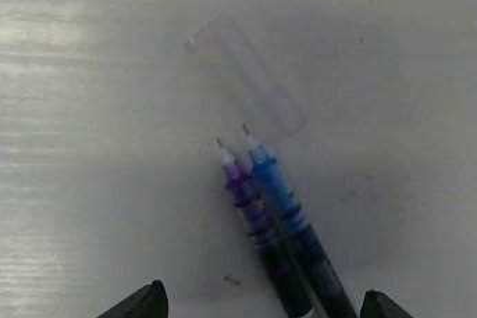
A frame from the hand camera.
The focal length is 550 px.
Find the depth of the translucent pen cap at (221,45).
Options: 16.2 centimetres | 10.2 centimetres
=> 16.2 centimetres
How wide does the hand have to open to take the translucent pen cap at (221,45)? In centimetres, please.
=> 1.3 centimetres.
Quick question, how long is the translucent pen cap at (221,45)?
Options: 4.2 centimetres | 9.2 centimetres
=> 4.2 centimetres
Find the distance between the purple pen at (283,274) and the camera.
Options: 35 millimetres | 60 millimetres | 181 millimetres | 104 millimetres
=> 181 millimetres
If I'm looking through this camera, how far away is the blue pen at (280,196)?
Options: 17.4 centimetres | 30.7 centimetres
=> 17.4 centimetres
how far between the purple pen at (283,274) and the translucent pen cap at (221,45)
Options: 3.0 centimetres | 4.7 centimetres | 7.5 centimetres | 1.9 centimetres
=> 7.5 centimetres
